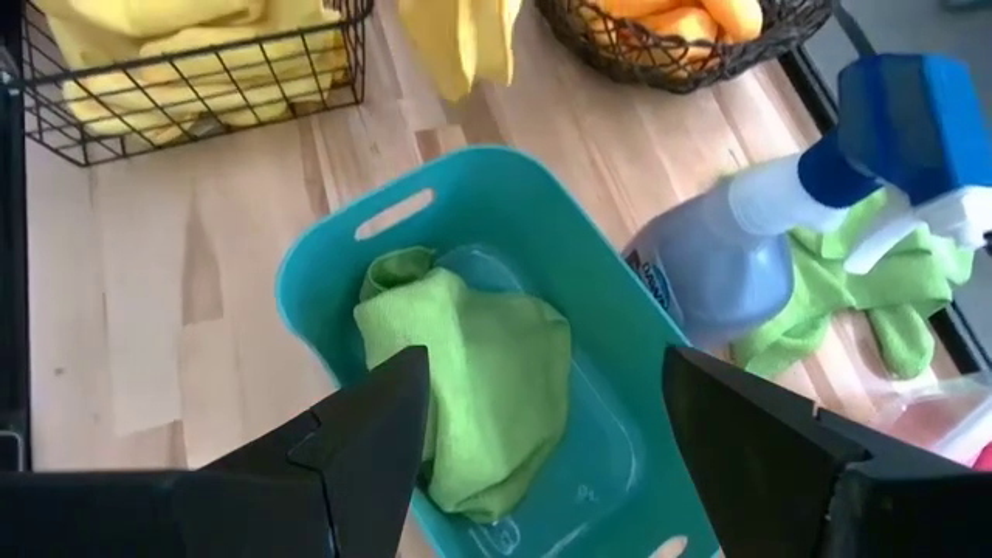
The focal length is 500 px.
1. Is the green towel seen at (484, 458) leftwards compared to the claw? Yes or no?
Yes
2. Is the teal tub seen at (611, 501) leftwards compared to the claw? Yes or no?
No
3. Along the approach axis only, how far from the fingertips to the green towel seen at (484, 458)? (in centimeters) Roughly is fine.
About 15 cm
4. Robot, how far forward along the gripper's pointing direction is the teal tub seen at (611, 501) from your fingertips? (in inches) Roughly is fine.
About 8 in
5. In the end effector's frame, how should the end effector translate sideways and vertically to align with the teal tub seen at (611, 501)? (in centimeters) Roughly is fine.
7 cm to the right, 23 cm down
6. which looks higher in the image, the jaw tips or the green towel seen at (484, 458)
The jaw tips
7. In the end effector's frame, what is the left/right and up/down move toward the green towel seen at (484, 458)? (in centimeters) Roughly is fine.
2 cm to the left, 15 cm down
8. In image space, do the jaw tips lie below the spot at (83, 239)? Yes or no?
Yes
